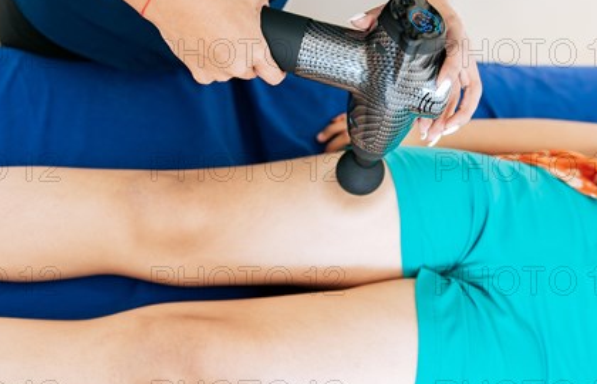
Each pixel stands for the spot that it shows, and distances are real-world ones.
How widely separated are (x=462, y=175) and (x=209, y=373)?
49 centimetres

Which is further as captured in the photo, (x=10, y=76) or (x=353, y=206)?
(x=10, y=76)

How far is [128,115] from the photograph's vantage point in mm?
1284

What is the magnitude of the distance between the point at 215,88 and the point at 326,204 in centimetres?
46

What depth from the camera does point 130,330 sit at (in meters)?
0.94

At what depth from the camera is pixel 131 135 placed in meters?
1.27

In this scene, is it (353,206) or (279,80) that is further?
(353,206)

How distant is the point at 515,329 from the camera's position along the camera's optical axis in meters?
1.00

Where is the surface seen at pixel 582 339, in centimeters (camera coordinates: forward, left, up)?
(103, -42, -22)

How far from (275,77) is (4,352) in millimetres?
492

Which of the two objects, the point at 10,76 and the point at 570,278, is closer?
the point at 570,278

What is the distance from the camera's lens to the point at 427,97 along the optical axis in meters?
0.84

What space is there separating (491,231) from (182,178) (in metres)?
0.48

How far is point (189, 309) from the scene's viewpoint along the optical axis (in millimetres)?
987

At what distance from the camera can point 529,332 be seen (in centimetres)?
101

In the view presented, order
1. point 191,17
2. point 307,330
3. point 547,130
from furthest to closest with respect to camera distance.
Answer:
point 547,130 → point 307,330 → point 191,17

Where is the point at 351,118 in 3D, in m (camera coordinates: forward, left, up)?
(0.93, -0.07, 0.10)

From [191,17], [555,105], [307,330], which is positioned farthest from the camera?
[555,105]

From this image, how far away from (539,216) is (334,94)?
0.53 m

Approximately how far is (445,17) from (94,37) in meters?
0.60

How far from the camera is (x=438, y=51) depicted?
81 centimetres

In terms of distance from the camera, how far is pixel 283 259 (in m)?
1.04

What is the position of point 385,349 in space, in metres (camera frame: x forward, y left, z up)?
(0.95, -0.12, -0.22)
